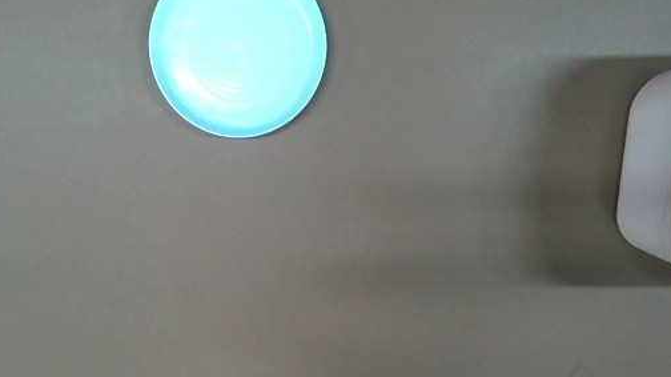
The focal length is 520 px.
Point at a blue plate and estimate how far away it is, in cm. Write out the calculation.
Position in the image: (238, 31)
Endpoints: (149, 45), (326, 45)
Apparent size = 326 − 149 = 177 px
Real size ≈ 18.7 cm
Distance = focal length × real size / apparent size = 520 × 18.7 / 177 = 54.9 cm
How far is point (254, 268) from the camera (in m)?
0.60
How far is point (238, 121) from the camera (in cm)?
56.4
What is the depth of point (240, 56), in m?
0.55
